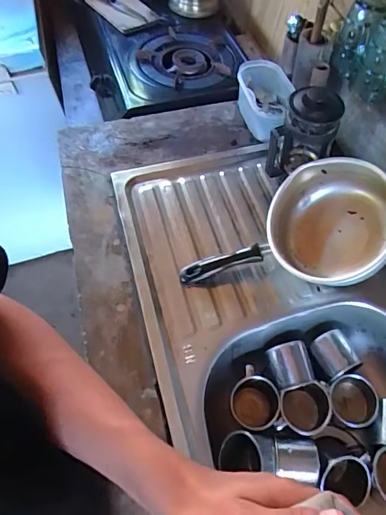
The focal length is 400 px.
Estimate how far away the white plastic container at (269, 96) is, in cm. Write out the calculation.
Edge pixels: (265, 59), (265, 143)
Actual span ≈ 16.7 cm
Span in the image = 143 − 59 = 84 px
Distance = focal length × actual span ÷ span in the image = 400 × 16.7 ÷ 84 = 79.5 cm
